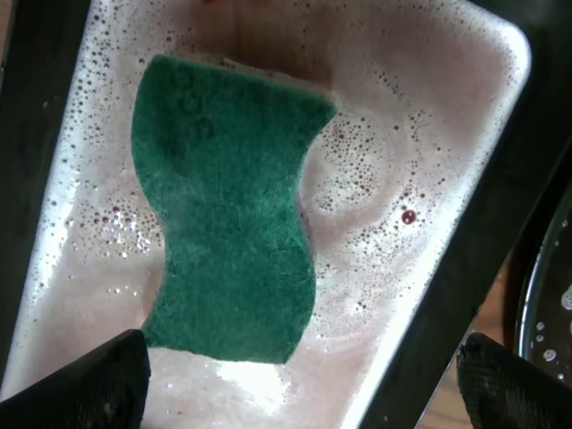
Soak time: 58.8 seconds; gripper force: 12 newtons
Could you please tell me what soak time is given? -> The soak time given is 58.8 seconds.
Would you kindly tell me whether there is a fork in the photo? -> No, there is no fork in the photo.
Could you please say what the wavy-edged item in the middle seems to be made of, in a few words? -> Rough scouring fibre
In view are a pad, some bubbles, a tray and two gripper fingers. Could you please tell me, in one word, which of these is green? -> Pad
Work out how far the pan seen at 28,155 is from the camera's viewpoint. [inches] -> about 6.4 in
